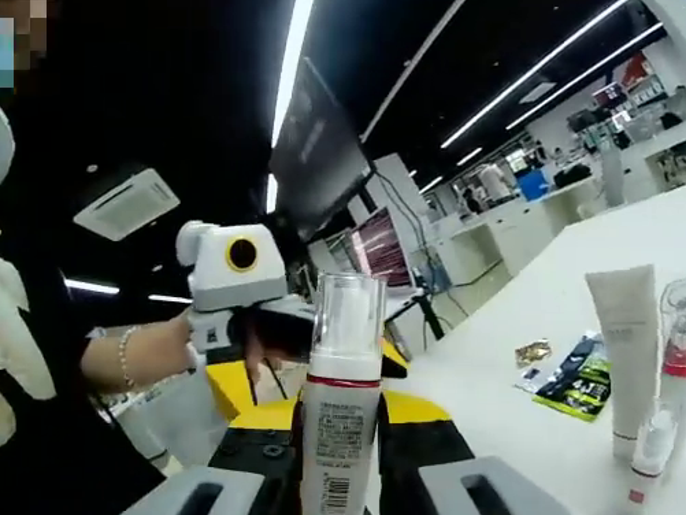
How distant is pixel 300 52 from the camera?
1730 millimetres

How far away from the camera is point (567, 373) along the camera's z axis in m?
0.288

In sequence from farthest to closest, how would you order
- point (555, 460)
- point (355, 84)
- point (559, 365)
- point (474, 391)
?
point (355, 84) → point (474, 391) → point (559, 365) → point (555, 460)

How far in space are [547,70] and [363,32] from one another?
4191 millimetres

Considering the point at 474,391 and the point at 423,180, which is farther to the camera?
the point at 423,180

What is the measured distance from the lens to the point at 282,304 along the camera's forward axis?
22.9cm

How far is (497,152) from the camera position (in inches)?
203.33

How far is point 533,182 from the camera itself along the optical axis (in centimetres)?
236.3

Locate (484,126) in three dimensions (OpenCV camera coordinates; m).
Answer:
(2.948, -2.777, 5.130)

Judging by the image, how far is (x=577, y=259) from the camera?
611 mm

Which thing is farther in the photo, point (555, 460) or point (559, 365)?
point (559, 365)

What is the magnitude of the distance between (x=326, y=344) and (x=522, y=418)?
0.338 metres

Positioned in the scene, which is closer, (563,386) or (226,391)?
(226,391)

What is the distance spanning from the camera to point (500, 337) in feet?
1.725

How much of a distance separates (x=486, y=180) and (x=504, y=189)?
0.376 metres

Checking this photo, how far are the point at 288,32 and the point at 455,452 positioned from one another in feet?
7.354

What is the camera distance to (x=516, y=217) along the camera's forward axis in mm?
2508

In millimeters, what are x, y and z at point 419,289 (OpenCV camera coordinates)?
(201, 83, 738)

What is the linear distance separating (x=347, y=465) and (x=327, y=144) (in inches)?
27.96

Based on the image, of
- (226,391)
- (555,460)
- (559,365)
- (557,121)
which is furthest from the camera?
(557,121)

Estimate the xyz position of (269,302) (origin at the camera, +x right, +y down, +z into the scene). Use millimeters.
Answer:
(-61, 36, 232)

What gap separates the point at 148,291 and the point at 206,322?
575.6 centimetres

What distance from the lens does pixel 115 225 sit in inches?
96.06
